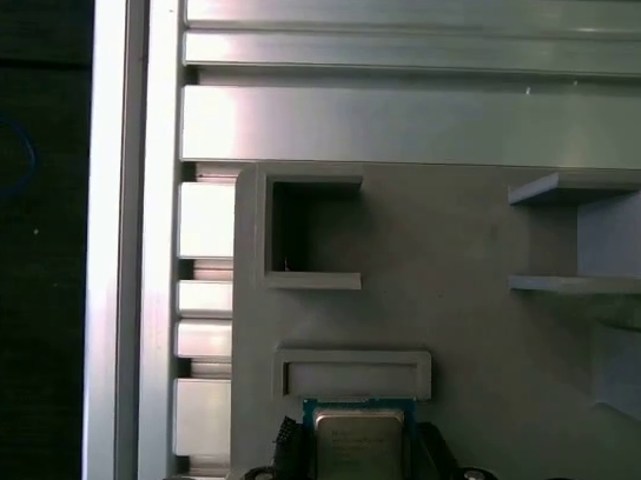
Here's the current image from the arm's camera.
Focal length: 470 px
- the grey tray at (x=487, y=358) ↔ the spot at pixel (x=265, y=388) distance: 8.7 centimetres
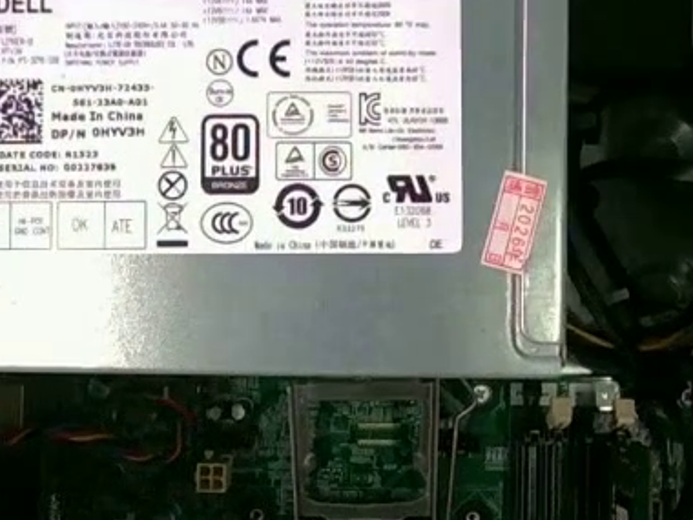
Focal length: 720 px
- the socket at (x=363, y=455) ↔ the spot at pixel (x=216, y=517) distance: 5.6 centimetres
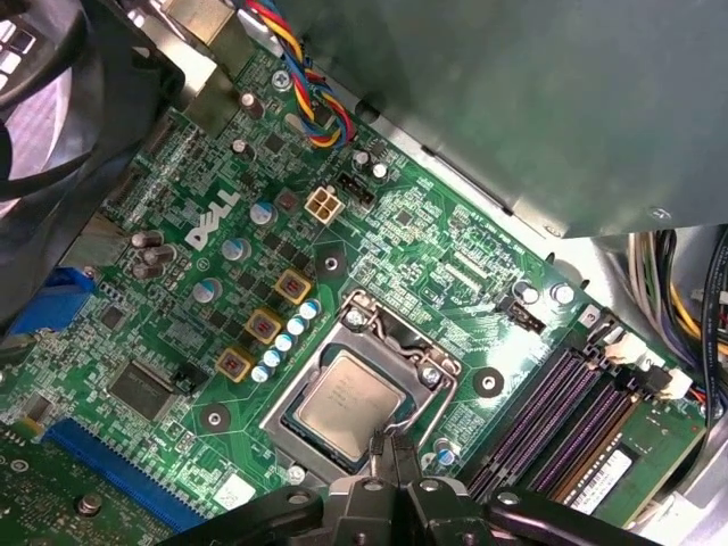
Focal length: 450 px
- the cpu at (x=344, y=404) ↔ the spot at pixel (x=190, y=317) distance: 6.8 centimetres
